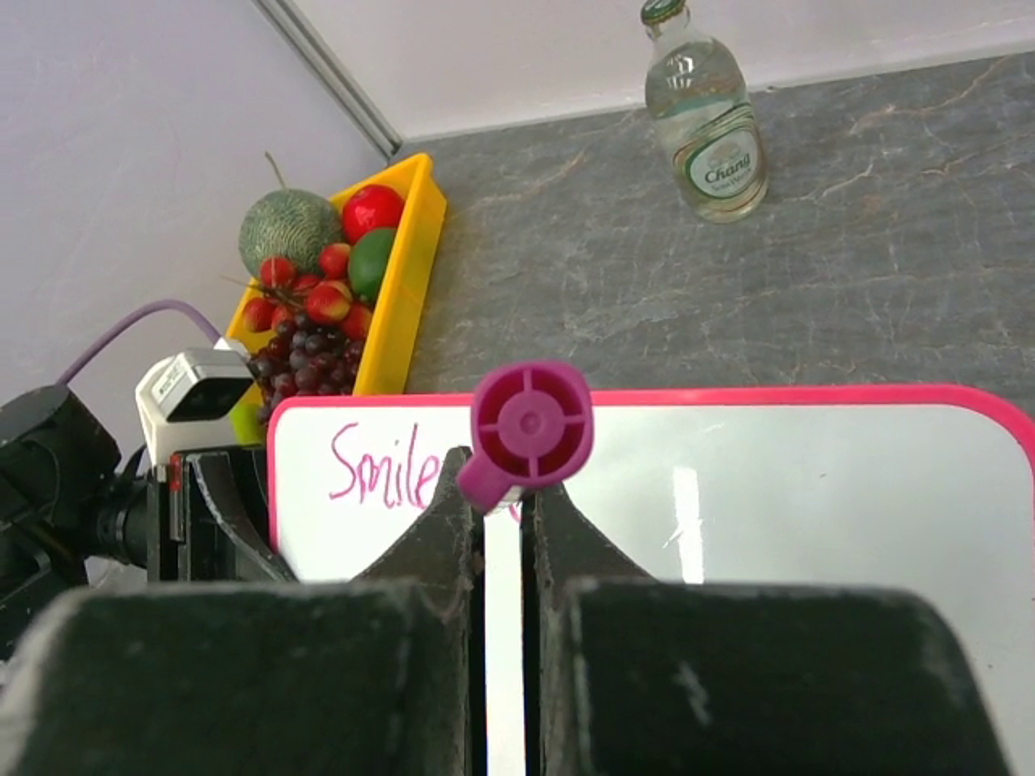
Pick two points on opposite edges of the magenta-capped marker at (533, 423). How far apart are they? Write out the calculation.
True span: about 1.8 cm
Edge pixels: (473, 448), (590, 401)
Span in pixels = sqrt((590 - 473)^2 + (448 - 401)^2) = 126 px
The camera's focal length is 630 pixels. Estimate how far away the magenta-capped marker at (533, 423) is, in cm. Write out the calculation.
Depth = focal length * true span / span in pixels = 630 * 1.8 / 126 = 9.0 cm
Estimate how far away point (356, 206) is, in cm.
68.9
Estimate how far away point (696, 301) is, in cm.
46.7
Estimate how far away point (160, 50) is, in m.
0.71
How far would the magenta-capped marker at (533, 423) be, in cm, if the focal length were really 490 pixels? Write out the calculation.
Depth = focal length * true span / span in pixels = 490 * 1.8 / 126 = 7.0 cm
